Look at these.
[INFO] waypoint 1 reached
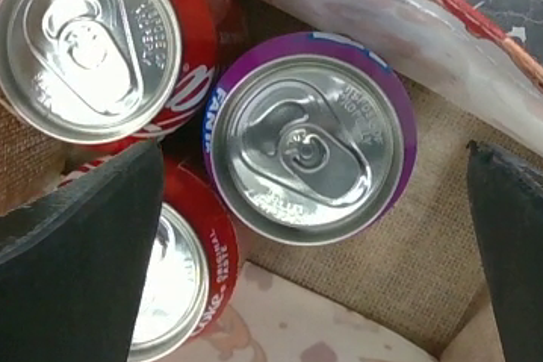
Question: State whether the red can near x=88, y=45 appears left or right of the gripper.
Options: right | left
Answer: left

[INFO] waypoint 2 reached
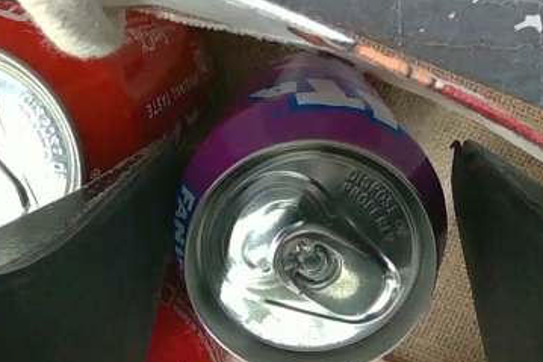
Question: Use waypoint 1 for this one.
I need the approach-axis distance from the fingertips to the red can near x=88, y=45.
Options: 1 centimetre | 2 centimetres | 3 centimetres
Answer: 3 centimetres

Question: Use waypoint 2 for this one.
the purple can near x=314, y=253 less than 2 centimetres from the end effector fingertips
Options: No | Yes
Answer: No

